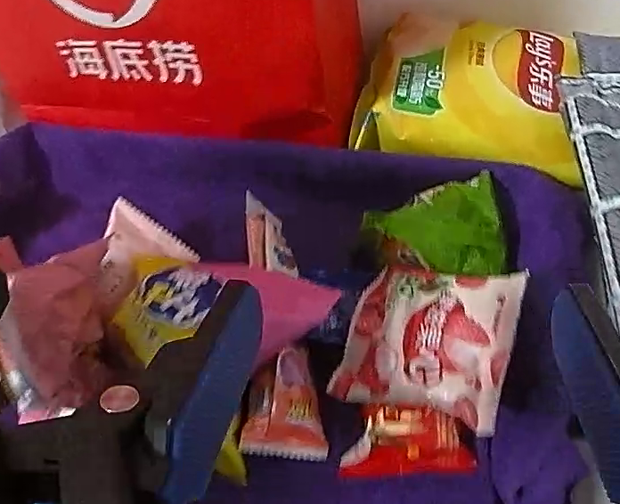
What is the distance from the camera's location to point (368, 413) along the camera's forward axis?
0.728 ft

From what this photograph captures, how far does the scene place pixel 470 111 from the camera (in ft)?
0.928

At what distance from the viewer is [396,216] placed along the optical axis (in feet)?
0.733

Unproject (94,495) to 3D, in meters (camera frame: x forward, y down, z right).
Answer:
(0.065, 0.033, -0.030)

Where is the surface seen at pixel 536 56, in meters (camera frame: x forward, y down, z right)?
(0.292, -0.115, 0.134)

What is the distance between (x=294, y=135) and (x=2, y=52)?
0.197 meters

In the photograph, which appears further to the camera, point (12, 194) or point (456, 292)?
point (12, 194)

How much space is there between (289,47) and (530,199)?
5.49 inches

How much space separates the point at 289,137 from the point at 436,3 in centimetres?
13.9

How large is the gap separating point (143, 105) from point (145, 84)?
18 millimetres

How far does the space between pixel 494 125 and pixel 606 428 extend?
23.1 cm

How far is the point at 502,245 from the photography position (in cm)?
24.5

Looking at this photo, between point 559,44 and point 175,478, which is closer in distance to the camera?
point 175,478

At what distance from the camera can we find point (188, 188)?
32.0 centimetres

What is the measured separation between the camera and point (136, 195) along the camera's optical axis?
0.328 meters

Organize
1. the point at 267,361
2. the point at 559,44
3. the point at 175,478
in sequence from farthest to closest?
the point at 559,44 → the point at 267,361 → the point at 175,478

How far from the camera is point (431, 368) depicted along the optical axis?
20.9cm

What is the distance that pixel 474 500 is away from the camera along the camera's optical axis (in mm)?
205

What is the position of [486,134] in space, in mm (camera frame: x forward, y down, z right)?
(280, -62, 95)

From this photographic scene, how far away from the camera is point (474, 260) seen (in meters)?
0.234

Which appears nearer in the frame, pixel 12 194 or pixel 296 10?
pixel 296 10

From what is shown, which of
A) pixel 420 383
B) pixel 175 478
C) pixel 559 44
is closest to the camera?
pixel 175 478

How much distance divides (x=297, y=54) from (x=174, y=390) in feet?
0.640
